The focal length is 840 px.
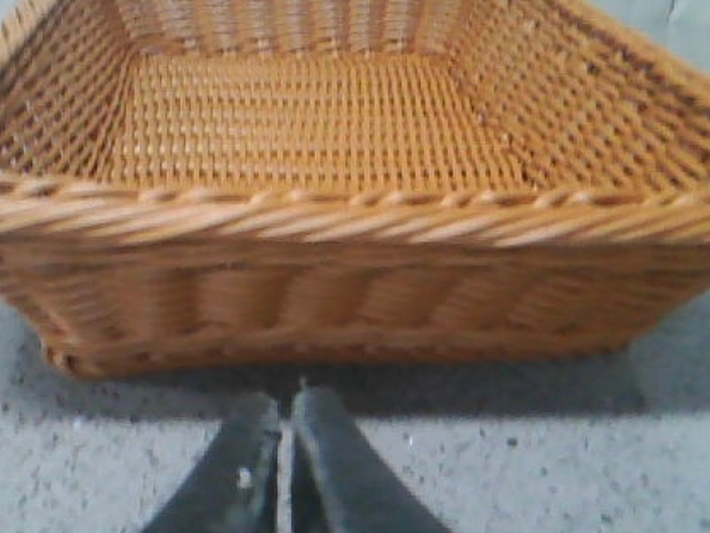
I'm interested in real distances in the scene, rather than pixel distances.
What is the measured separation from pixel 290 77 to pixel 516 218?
0.903 ft

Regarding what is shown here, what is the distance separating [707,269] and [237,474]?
16.7 centimetres

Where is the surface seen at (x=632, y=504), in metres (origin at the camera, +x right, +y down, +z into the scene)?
(0.066, 0.057, 0.211)

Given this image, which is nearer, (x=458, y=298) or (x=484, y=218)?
(x=484, y=218)

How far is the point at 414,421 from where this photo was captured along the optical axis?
0.756ft

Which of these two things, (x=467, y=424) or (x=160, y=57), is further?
(x=160, y=57)

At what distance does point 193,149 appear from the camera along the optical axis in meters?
0.350

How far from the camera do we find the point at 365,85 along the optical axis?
1.406ft

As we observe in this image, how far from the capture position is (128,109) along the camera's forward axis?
385 mm

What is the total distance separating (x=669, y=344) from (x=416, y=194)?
12.4cm

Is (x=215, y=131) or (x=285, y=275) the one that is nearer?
(x=285, y=275)

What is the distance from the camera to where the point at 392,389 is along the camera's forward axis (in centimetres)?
24.0

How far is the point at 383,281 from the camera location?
207 millimetres

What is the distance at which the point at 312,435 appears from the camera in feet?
0.315

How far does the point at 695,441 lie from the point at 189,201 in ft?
0.490

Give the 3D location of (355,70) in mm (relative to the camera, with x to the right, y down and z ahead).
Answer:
(0, -105, 451)

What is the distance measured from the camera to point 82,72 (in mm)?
351

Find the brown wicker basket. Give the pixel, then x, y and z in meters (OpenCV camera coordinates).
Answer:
(351, 278), at (-0.001, 0.003, 0.204)
